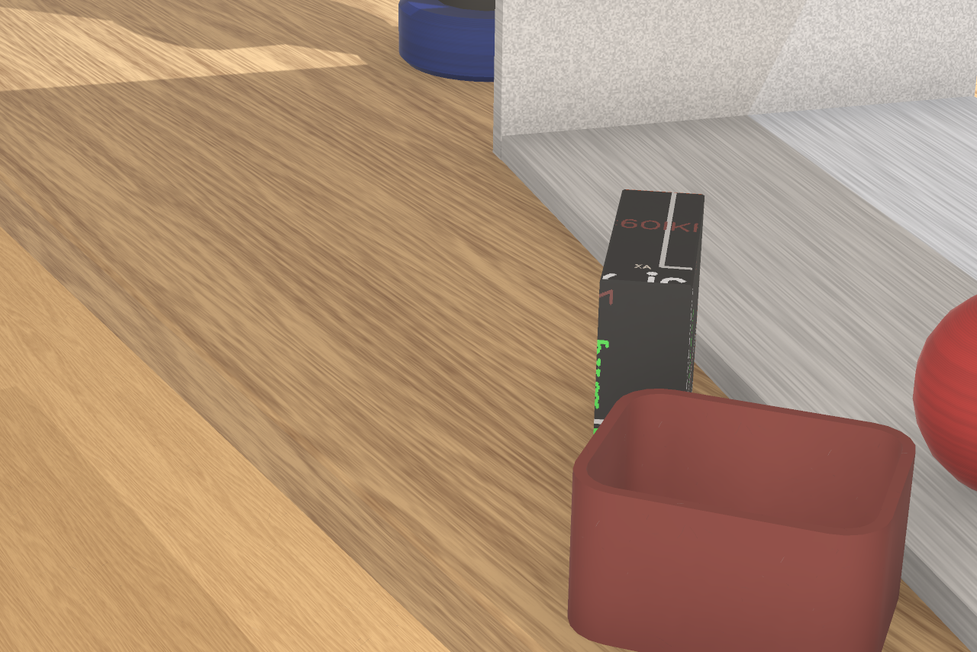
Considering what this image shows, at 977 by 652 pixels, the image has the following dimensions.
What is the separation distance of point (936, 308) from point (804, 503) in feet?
0.616

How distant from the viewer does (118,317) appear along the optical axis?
0.811 m

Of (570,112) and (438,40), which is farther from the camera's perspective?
(438,40)

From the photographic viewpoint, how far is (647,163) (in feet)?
2.978

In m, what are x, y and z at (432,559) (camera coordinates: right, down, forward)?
(-0.017, 0.072, 0.605)

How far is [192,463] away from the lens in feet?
8.731

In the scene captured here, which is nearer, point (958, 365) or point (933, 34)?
point (958, 365)

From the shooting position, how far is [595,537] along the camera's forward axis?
0.548 metres

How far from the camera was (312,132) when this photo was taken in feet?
3.214

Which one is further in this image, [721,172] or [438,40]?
[438,40]

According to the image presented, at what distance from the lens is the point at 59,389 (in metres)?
2.865

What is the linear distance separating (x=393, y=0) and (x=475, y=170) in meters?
0.321

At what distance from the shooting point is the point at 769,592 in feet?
1.754

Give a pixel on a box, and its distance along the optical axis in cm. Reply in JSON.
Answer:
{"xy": [649, 297], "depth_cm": 61.1}

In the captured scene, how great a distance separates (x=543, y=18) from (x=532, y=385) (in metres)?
0.266

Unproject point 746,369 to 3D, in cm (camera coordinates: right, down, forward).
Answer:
(9.2, 1.6, 70.2)

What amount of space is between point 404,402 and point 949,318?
19.9 centimetres

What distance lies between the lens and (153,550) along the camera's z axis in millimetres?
2449
